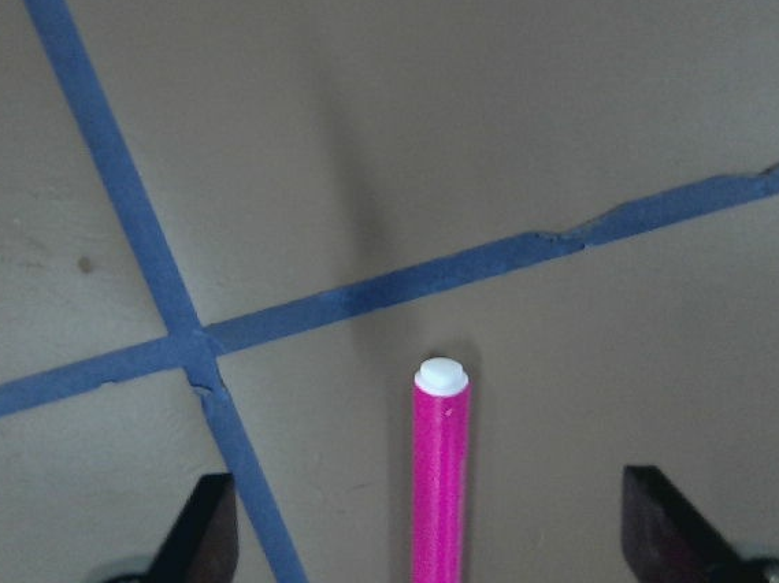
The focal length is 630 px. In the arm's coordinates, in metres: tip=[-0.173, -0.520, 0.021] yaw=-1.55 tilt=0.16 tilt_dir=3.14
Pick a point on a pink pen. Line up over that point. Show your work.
Pink pen: at (440, 381)
Spot straight below the gripper: (420, 435)
Error right in the image ≈ 0.005 m
Error up in the image ≈ 0.018 m
Image right, in the arm's axes = (cos(yaw), sin(yaw)) = (cos(-1.55), sin(-1.55)) = (0.021, -1.000)
Image up, in the arm's axes = (-sin(yaw), cos(yaw)) = (1.000, 0.021)
Move = error right × image right + error up × image up = 0.005 × (0.021, -1.000) + 0.018 × (1.000, 0.021) = (0.018, -0.005) m
Target = tip + move = (-0.173, -0.520) + (0.018, -0.005) = (-0.155, -0.525) m
Length of the move = √(0.018² + (-0.005)²) = 0.019 m
Already lined up (within 0.02 m)? 0.019 < 0.02, so yes
